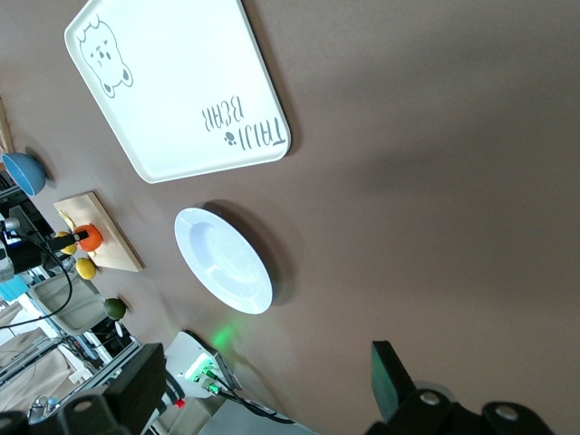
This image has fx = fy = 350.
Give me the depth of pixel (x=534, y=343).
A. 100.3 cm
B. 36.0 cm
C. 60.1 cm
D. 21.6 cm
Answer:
B. 36.0 cm
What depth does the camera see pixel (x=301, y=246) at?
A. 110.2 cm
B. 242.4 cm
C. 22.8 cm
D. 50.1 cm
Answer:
D. 50.1 cm
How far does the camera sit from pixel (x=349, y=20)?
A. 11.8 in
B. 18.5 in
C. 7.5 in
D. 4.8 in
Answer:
A. 11.8 in
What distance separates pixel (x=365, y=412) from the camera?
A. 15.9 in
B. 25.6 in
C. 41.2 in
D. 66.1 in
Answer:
B. 25.6 in
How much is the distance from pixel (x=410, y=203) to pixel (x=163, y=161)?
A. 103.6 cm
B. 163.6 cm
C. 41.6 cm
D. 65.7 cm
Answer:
C. 41.6 cm
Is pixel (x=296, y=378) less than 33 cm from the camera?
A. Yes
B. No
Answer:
B. No
